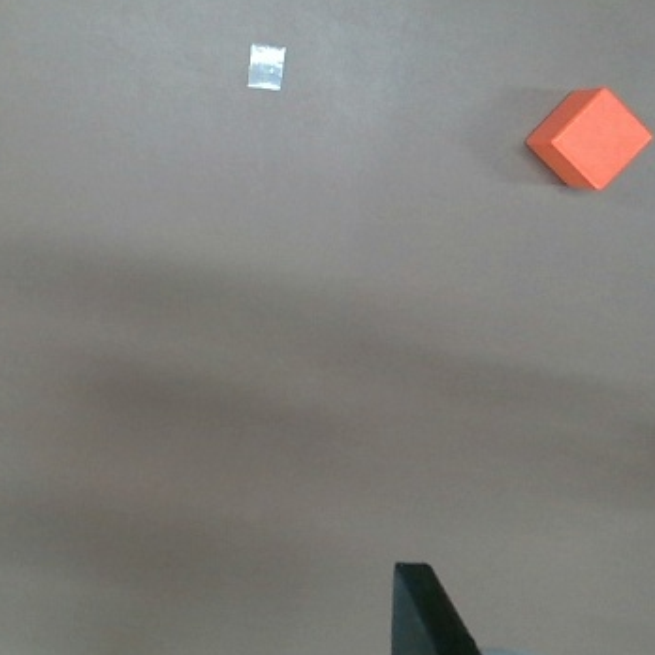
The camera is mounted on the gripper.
**Is the orange-red cube at column 590, row 136 within a radius of 97 cm around the gripper fingertips?**
yes

